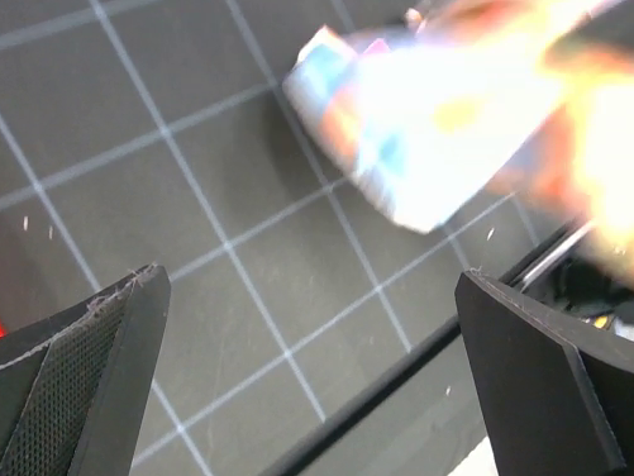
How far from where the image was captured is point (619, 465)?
0.235 feet

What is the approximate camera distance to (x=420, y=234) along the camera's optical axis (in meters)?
0.506

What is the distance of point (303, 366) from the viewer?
446mm

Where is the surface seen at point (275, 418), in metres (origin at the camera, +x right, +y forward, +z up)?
(-0.036, 0.433, -0.155)

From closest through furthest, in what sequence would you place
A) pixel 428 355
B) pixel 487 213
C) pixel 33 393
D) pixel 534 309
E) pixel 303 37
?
pixel 33 393 < pixel 534 309 < pixel 303 37 < pixel 428 355 < pixel 487 213

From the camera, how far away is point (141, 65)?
404 mm

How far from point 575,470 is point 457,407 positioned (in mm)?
455

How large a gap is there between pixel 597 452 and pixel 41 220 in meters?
0.386

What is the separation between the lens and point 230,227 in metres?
0.427

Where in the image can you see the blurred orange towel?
[424, 139]

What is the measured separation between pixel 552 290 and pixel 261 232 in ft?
1.143

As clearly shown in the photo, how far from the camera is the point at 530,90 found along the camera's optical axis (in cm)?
27.1

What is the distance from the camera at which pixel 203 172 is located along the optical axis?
0.420 metres

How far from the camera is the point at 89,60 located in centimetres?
38.8

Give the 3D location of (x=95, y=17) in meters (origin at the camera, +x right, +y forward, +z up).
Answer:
(-0.178, 0.391, 0.177)

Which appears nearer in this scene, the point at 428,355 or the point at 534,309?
the point at 534,309

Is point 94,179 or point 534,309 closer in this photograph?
point 534,309

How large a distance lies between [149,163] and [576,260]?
46.8 cm
